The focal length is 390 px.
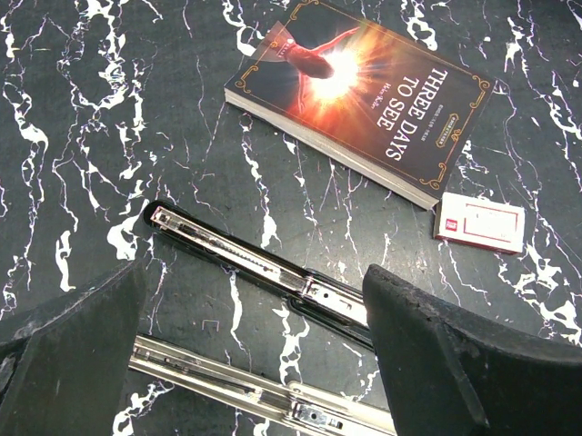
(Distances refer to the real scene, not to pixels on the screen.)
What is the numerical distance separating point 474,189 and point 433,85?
0.335ft

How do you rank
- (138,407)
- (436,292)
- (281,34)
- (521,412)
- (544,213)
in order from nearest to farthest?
(521,412)
(138,407)
(436,292)
(544,213)
(281,34)

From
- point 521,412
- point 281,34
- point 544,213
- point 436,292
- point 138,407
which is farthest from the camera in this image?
point 281,34

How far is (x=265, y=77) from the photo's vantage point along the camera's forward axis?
360 millimetres

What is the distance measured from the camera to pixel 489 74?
0.39 meters

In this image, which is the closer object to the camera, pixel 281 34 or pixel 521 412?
pixel 521 412

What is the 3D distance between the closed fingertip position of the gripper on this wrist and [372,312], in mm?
46

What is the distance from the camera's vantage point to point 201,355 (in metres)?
0.31

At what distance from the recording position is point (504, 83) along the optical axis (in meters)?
0.39

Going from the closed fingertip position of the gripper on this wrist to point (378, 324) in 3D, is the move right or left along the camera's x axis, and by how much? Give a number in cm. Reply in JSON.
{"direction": "right", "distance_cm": 4.4}

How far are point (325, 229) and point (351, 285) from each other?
2.04 inches

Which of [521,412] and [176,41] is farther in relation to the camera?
[176,41]

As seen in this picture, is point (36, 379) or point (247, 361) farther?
point (247, 361)

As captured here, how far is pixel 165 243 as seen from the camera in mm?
329

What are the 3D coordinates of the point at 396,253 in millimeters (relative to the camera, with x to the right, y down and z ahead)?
(88, 30, 338)

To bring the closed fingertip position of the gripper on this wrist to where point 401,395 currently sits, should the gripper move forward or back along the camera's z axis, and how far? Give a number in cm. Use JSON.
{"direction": "back", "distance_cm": 3.8}

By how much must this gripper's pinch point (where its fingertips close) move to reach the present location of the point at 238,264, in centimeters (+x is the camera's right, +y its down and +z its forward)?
(-2.5, 1.7, 15.3)

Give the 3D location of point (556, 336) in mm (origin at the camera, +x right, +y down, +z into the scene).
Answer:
(211, 94, 327)

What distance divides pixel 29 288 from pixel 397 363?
1.049 feet

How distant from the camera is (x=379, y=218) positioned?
34.6 centimetres

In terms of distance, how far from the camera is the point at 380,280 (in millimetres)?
131

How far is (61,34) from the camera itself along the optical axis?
1.247 feet

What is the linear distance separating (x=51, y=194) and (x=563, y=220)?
0.45 metres

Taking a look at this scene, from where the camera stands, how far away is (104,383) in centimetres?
10.7

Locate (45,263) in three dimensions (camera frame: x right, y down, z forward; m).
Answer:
(-0.210, 0.039, 0.318)

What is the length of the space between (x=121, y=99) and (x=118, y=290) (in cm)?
30.1

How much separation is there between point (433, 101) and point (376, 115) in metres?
0.06
